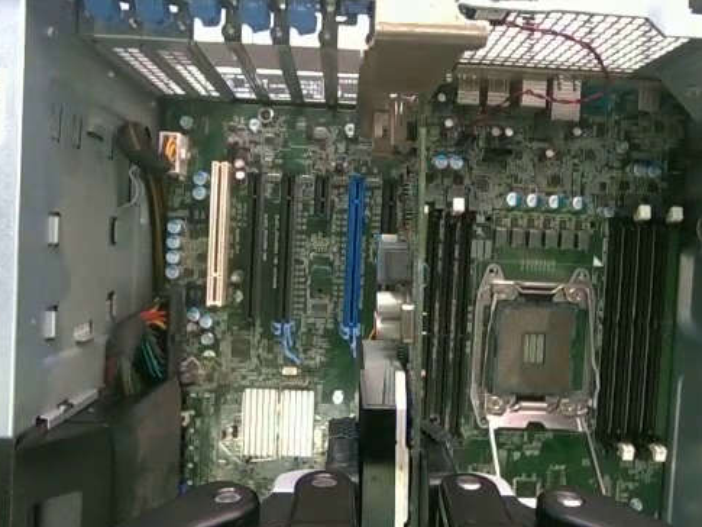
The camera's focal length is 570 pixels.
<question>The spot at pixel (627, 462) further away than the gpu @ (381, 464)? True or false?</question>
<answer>true</answer>
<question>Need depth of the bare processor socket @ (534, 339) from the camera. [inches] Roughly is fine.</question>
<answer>14 inches</answer>
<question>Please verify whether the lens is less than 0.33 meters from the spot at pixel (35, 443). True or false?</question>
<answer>true</answer>
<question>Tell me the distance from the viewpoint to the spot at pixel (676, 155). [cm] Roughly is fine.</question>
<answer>35 centimeters</answer>
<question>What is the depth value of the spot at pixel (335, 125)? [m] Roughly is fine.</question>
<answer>0.35 meters</answer>
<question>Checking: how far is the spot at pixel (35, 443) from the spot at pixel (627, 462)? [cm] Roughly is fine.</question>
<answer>33 centimeters</answer>
